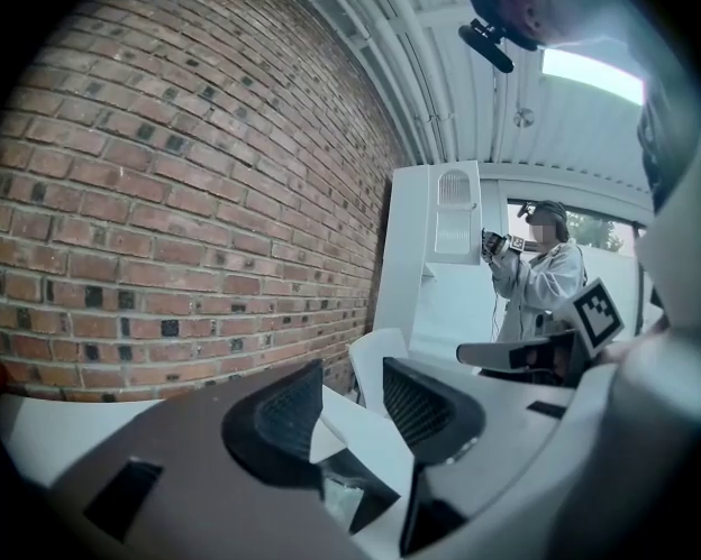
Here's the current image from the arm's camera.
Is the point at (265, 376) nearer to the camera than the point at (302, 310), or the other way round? the point at (265, 376)
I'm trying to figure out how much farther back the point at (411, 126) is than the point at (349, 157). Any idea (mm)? about 403 mm
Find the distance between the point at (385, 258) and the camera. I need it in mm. about 1013 mm
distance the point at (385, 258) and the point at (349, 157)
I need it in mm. about 595 mm
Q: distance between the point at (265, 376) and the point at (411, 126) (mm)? about 1855 mm
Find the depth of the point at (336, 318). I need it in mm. about 807 mm
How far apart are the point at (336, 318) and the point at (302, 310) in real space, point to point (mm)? about 230 mm
